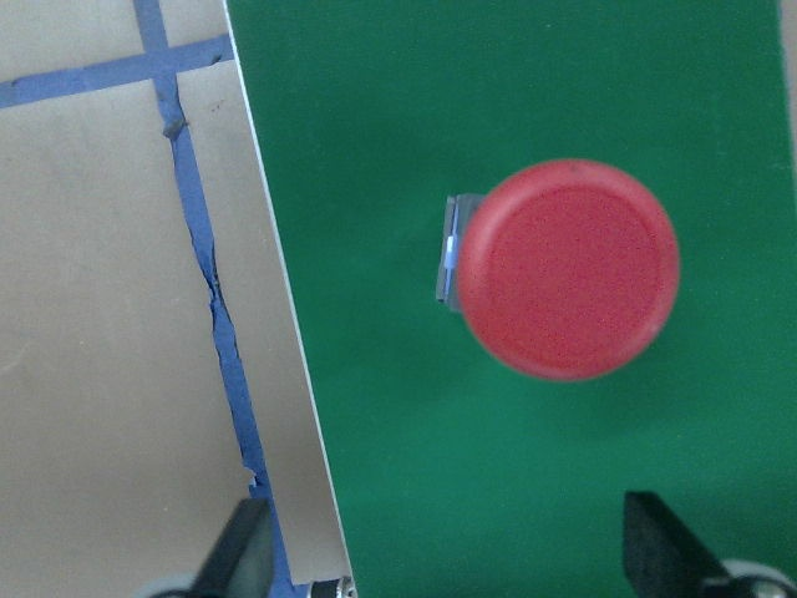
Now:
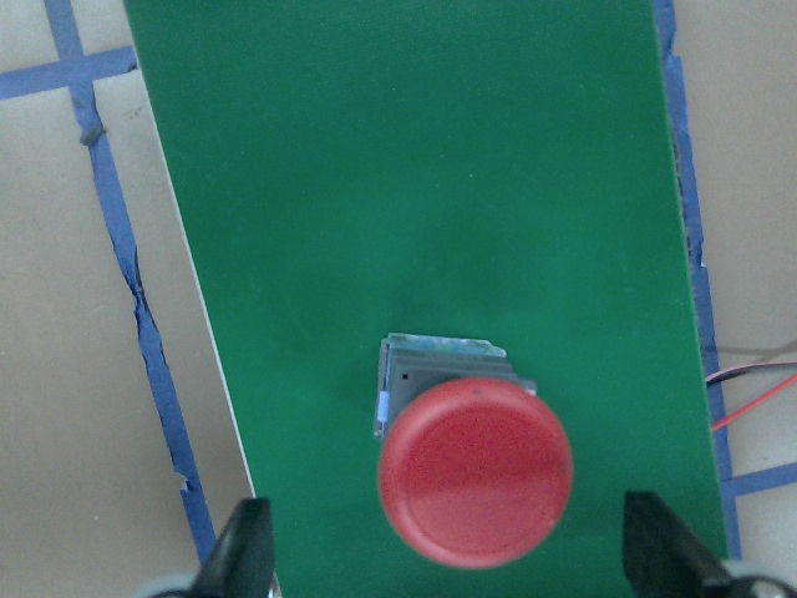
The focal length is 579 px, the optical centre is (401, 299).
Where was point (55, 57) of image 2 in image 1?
[140, 50]
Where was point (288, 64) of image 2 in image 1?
[388, 55]
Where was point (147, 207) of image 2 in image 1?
[226, 200]
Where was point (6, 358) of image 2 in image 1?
[84, 347]
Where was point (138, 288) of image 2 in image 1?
[215, 281]
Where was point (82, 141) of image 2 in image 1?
[165, 133]
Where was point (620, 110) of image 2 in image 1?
[735, 105]
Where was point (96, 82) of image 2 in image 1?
[180, 75]
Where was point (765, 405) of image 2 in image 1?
out of view
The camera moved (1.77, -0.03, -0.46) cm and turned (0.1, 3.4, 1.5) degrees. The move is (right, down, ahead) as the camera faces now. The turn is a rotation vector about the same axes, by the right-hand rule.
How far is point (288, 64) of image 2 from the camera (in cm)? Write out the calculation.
Same point in image 1: (388, 55)
Lens distortion: small
Without the rotation = (388, 55) rotated by (-0.1, -3.4, -1.5) degrees = (347, 56)
Disparity in x = 347 − 288 = 59 px
Pixels from centre = 347 − 401 = -54 px
Depth = (focal length × move right − pixels from centre × move ahead) ÷ disparity = (579 × 1.77 − (-54) × (-0.46)) ÷ 59 = (1024.83 − 24.84) ÷ 59 = 999.99 ÷ 59 = 16.9 cm
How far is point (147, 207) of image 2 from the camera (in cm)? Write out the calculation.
Same point in image 1: (226, 200)
Lens distortion: small
Without the rotation = (226, 200) rotated by (-0.1, -3.4, -1.5) degrees = (185, 204)
Disparity in x = 185 − 147 = 38 px
Pixels from centre = 185 − 401 = -216 px
Depth = (focal length × move right − pixels from centre × move ahead) ÷ disparity = (579 × 1.77 − (-216) × (-0.46)) ÷ 38 = (1024.83 − 99.36) ÷ 38 = 925.47 ÷ 38 = 24.4 cm
